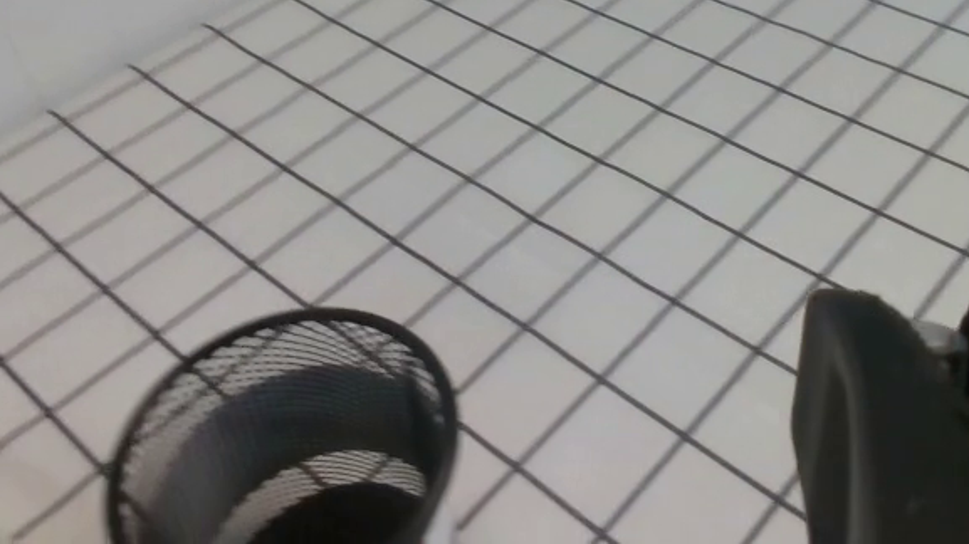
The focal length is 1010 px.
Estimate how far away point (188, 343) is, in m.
0.411
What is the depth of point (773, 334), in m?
0.396
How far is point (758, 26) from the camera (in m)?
0.540
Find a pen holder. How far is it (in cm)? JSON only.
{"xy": [288, 323], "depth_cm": 28.4}
